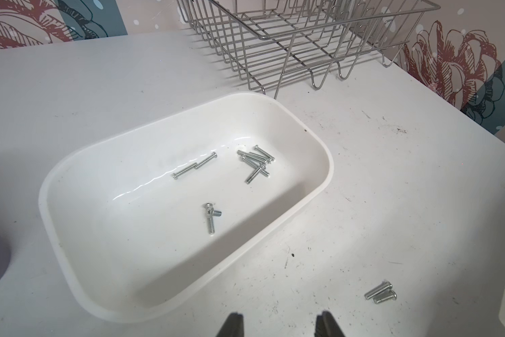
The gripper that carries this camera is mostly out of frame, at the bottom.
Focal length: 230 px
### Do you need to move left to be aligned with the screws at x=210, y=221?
Yep

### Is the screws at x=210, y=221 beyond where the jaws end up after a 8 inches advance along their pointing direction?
Nope

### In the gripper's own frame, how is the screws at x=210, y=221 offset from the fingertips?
Left 3.1 inches; down 2.1 inches; forward 5.9 inches

